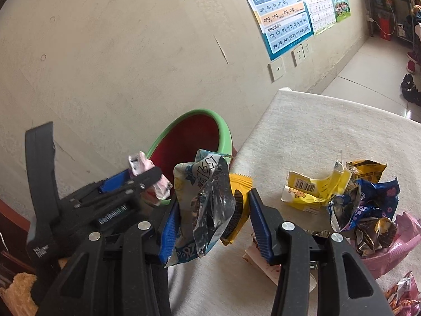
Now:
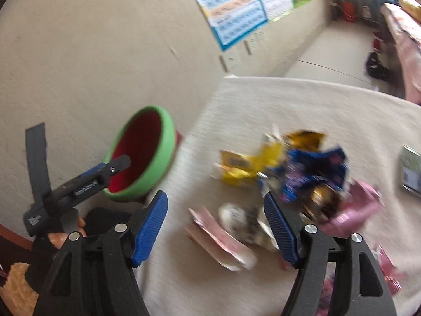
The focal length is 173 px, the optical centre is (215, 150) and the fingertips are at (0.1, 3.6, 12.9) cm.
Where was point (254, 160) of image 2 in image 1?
[320, 185]
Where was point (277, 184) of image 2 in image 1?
[341, 211]
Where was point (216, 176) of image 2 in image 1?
[286, 199]
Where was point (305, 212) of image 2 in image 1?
[368, 241]
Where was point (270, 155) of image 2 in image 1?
[339, 183]
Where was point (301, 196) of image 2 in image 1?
[361, 225]
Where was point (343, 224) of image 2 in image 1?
[394, 254]
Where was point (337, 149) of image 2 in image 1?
[394, 182]
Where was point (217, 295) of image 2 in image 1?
out of view
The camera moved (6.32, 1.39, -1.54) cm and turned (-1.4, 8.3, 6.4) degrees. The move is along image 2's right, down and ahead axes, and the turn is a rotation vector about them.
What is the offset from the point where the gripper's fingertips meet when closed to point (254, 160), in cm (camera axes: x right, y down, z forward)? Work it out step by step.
Match in image 1: (320, 185)
Lens distortion: too large to triangulate
Depth ≈ 23.3 cm
Right of the camera ≈ 5.5 cm
Down from the camera ≈ 1.3 cm
From the fingertips = (right, down, depth) - fingertips = (5.5, 1.3, 23.3) - (0.1, 3.6, 12.9) = (5.4, -2.3, 10.4) cm
If I closed now, would that point be between the fingertips? no
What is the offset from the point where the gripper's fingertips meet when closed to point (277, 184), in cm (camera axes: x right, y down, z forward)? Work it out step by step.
Match in image 1: (341, 211)
Lens distortion: too large to triangulate
Depth ≈ 19.6 cm
Right of the camera ≈ 7.5 cm
Down from the camera ≈ 4.0 cm
From the fingertips = (right, down, depth) - fingertips = (7.5, 4.0, 19.6) - (0.1, 3.6, 12.9) = (7.4, 0.4, 6.7) cm
If I closed now, would that point be between the fingertips? no
